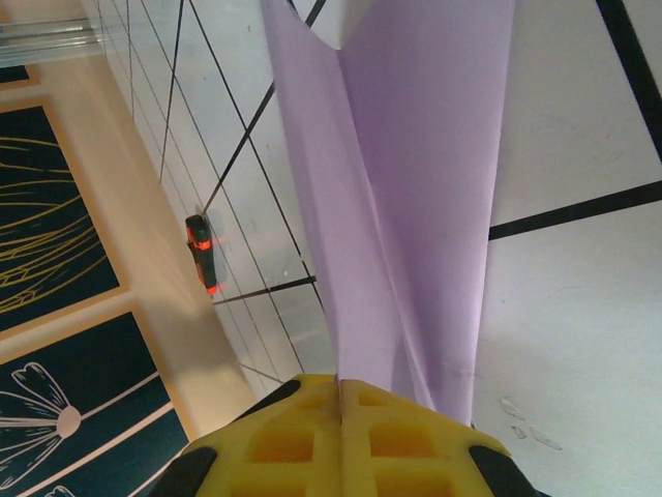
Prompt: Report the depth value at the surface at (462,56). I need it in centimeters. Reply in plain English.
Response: 11.0 cm or so.

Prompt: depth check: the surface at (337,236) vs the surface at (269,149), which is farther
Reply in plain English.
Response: The more distant is the surface at (269,149).

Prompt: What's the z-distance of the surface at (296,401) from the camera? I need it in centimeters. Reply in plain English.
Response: Close to 7.9 cm.

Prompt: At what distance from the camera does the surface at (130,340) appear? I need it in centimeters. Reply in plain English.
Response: The depth is 63.2 cm.

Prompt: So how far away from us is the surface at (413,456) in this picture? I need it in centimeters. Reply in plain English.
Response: I'd say 7.2 cm.

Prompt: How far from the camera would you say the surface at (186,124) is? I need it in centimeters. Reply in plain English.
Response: Around 37.2 cm.

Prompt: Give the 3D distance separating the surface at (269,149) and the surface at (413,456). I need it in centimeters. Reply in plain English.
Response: It's about 19.9 cm.

